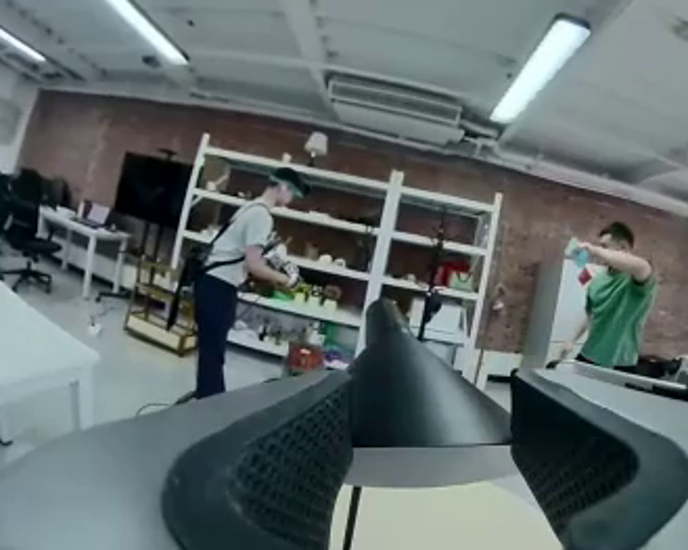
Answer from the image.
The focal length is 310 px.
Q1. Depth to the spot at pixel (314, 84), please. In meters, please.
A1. Estimated at 3.078 m.

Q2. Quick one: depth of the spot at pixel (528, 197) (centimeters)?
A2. About 310.5 cm.

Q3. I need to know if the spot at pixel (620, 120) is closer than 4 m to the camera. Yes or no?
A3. yes

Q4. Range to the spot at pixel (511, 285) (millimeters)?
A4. The depth is 3203 mm.

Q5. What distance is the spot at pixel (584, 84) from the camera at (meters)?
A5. Looks like 1.659 m.

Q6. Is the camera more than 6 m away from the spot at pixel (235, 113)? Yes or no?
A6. no

